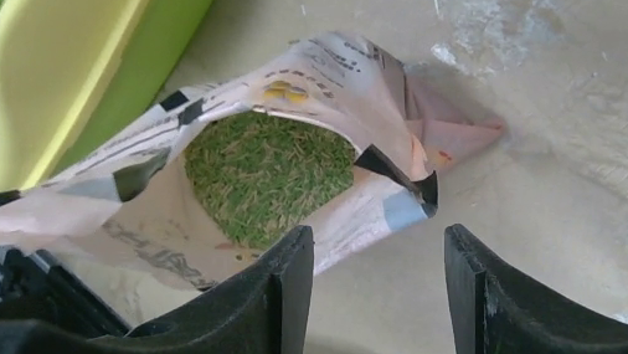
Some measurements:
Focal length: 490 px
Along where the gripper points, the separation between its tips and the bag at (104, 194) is 1.6 inches.
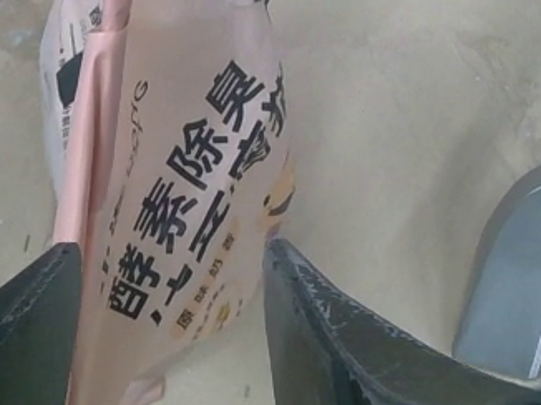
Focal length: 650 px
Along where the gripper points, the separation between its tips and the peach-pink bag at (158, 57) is 3.2 inches.
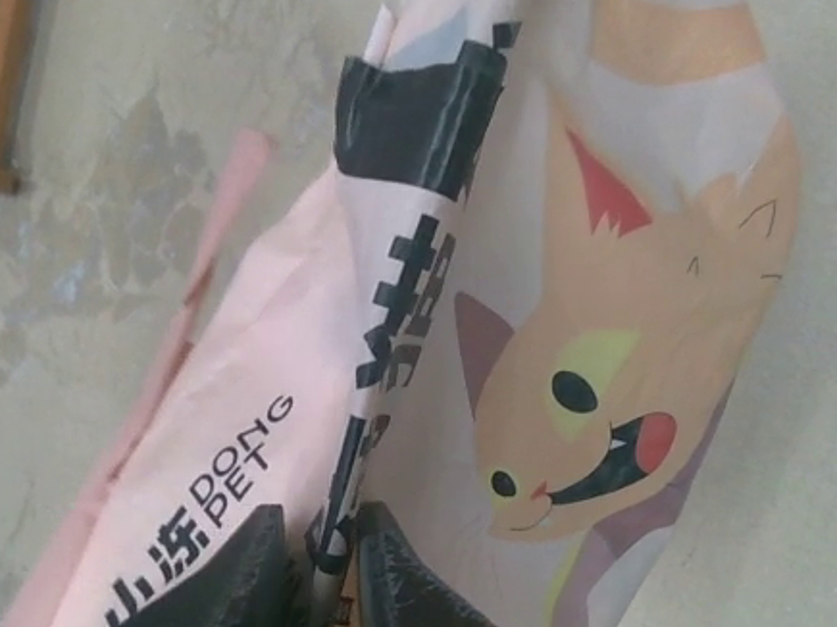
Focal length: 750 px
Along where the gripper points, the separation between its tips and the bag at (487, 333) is 0.8 inches.
